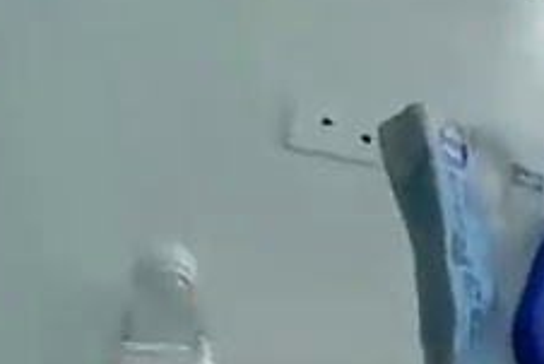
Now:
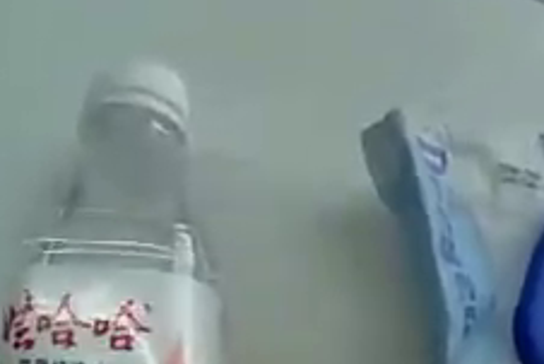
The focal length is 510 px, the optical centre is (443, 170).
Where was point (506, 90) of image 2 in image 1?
[401, 249]
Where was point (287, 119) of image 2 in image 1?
[252, 274]
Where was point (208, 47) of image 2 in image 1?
[197, 222]
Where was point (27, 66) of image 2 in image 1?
[71, 225]
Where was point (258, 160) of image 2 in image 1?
[235, 300]
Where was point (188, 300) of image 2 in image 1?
out of view
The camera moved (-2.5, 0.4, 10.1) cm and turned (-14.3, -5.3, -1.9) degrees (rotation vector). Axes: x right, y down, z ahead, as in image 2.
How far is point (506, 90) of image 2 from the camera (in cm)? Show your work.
Same point in image 1: (401, 249)
Lens distortion: small
Without the rotation = (401, 249) rotated by (14.3, 5.3, 1.9) degrees = (448, 120)
Shift in x = 448 - 506 = -58 px
Pixels from centre = 448 - 443 = 5 px
Depth = (focal length × move right - pixels from centre × move ahead) / shift = (510 × (-2.5) - 5 × 10.1) / (-58) = (-1275 - 50.5) / (-58) = -1325.5 / (-58) = 22.9 cm
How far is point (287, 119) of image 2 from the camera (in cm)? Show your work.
Same point in image 1: (252, 274)
Lens distortion: too large to triangulate
Estimated depth ≈ 17.6 cm
